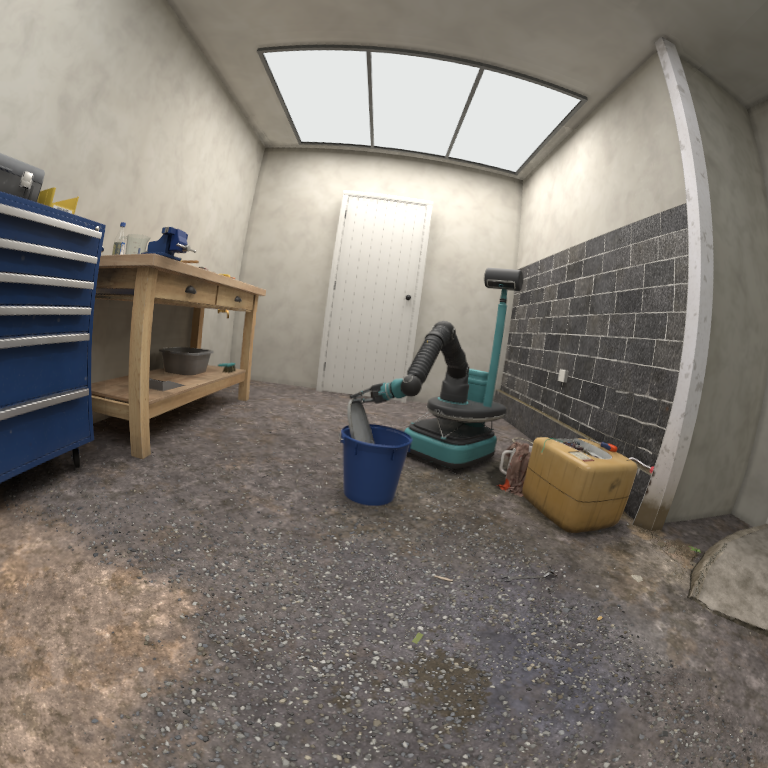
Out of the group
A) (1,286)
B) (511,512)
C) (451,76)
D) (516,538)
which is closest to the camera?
(1,286)

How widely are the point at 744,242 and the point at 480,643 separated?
214.4cm

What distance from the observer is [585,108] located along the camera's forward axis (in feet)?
5.811

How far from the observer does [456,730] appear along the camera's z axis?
0.416 meters

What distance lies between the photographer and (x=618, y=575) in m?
0.894

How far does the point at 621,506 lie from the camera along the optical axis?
1207 millimetres

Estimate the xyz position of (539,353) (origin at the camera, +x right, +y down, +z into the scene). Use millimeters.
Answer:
(1292, -253, 2758)

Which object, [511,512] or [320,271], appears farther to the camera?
[320,271]

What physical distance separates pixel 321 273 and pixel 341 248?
0.331 meters

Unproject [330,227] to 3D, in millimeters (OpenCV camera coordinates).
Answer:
(-545, -1595, 3361)

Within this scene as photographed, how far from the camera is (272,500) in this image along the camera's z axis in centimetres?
123.1

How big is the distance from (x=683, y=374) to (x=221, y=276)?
234.8cm

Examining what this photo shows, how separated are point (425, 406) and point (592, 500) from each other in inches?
91.78

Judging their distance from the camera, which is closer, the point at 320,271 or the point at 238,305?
the point at 238,305

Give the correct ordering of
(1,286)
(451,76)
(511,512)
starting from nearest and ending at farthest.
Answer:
1. (1,286)
2. (511,512)
3. (451,76)

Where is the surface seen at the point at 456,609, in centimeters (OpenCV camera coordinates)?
(18.7, 58.1, 77.7)

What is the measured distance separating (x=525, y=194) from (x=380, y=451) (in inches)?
132.30

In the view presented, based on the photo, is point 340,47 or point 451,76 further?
point 451,76

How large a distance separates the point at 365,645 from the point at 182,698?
0.405 m

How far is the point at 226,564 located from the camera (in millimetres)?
819

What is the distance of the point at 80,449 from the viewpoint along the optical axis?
1.206 m

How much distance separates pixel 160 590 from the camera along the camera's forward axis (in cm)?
64.3

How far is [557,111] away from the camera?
1917 millimetres
